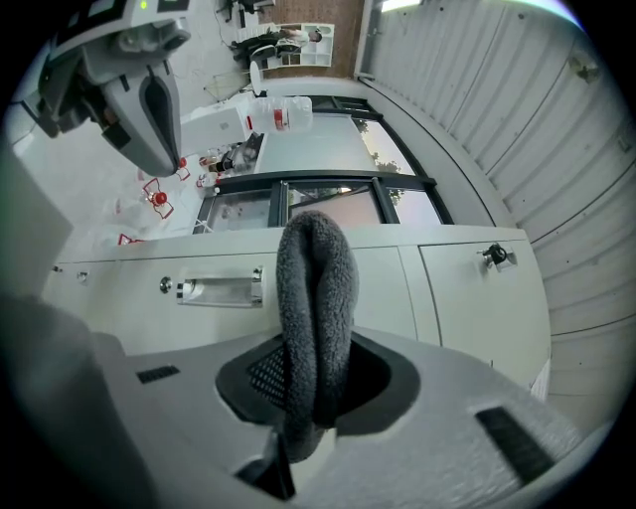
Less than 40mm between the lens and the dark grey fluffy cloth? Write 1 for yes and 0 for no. 0
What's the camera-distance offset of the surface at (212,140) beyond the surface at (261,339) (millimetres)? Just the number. 787
